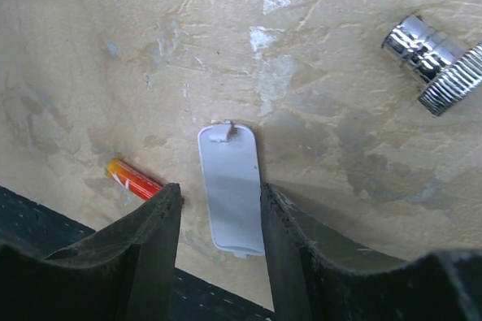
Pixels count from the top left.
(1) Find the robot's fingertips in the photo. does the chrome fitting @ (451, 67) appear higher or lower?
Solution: higher
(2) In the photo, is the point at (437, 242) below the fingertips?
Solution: yes
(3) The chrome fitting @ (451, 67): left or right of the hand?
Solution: right
